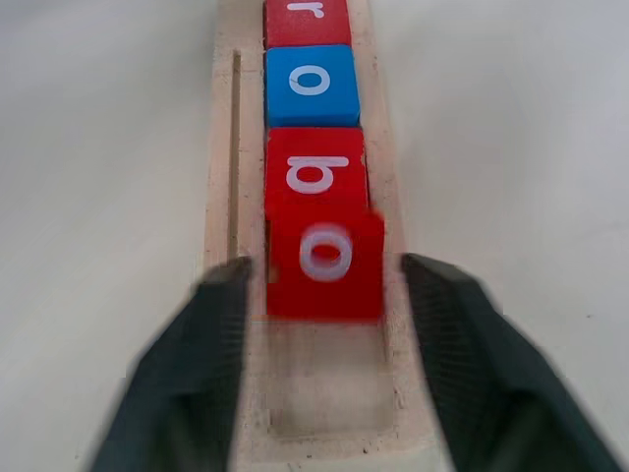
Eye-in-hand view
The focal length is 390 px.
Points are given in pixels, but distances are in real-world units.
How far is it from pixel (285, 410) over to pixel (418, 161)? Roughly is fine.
Roughly 9 cm.
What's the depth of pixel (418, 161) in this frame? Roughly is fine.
Roughly 14 cm.
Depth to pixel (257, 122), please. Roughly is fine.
Roughly 13 cm.
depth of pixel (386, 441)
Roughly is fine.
Roughly 10 cm.
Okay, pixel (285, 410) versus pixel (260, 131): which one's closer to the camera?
Pixel (285, 410).
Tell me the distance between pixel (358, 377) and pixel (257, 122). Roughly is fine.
Roughly 8 cm.
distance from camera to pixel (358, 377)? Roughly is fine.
Roughly 10 cm.
